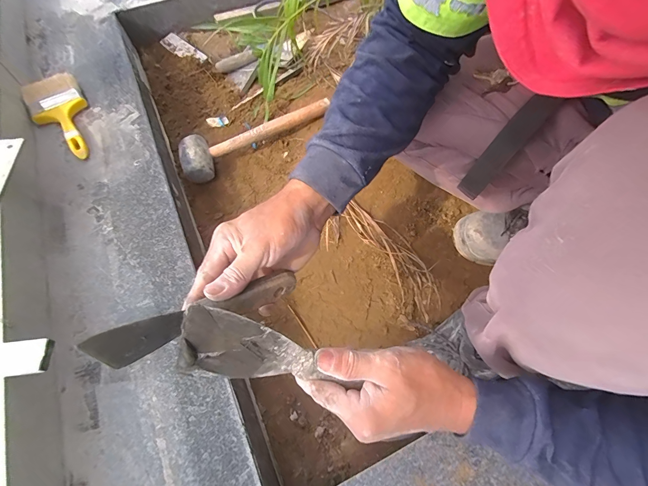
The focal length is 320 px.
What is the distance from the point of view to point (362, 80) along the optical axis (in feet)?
1.008

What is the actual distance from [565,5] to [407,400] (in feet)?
0.818

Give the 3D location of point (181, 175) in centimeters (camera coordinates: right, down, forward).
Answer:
(-30.6, -14.4, 67.8)

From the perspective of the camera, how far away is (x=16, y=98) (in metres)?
0.612

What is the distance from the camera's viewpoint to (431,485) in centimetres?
36.1

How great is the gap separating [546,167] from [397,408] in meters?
0.350

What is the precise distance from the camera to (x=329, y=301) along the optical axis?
56.1cm

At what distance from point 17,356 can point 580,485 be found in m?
0.532

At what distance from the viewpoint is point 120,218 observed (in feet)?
1.724

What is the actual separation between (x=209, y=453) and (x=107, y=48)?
0.868 metres

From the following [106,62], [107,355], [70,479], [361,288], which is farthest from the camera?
[106,62]

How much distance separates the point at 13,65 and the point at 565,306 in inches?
40.48

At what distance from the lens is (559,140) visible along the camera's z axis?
0.372 meters

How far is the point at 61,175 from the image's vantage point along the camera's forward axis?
557 mm

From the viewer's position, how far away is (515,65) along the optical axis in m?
0.198

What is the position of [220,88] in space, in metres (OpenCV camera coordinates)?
(-0.264, -0.394, 0.806)

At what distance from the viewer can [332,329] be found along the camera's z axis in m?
0.542

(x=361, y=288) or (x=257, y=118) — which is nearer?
(x=361, y=288)

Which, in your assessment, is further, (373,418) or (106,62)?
(106,62)

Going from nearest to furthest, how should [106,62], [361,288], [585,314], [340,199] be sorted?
1. [585,314]
2. [340,199]
3. [361,288]
4. [106,62]

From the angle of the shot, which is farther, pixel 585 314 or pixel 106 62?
pixel 106 62

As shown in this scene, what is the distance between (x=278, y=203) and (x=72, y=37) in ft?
2.837

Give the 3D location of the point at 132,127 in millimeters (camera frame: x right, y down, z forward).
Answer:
(-377, -228, 621)
